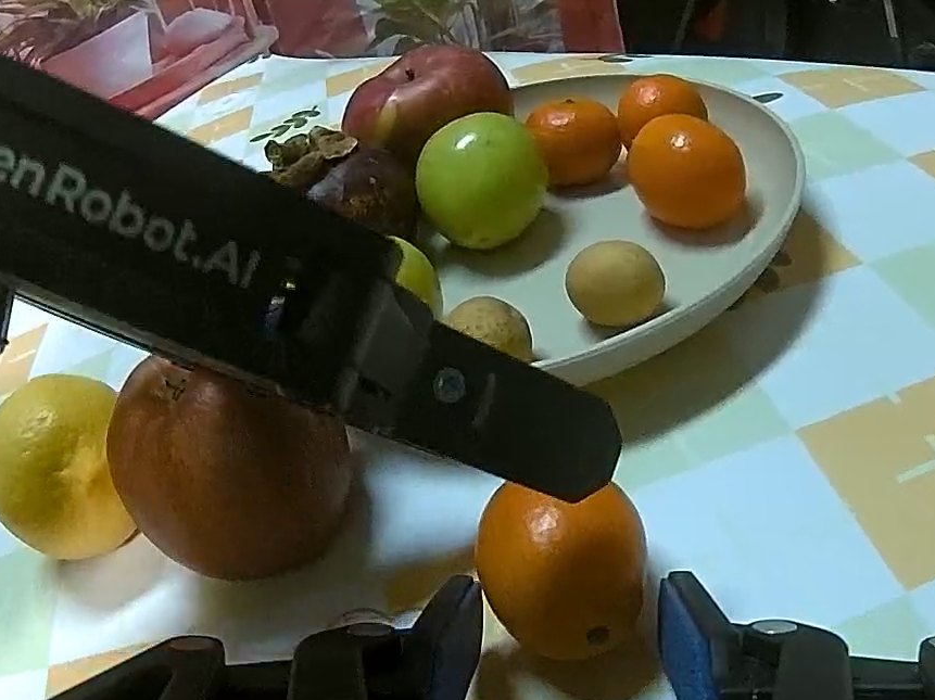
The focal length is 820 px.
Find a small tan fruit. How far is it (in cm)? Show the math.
Location: (614, 283)
Edge pixels: (574, 304), (657, 263)
Size in the image = √((657 − 574)² + (304 − 263)²) = 93 px
Actual size ≈ 2.5 cm
Distance from the camera = focal length × actual size / size in the image = 820 × 2.5 / 93 = 22.0 cm
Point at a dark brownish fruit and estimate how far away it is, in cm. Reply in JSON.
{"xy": [234, 480], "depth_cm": 16.7}
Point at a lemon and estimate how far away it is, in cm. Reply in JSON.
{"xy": [47, 474], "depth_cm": 18.0}
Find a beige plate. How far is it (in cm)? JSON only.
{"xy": [542, 249], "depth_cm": 26.2}
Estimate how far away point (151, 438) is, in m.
0.167
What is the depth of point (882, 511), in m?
0.165
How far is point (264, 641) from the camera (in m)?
0.176
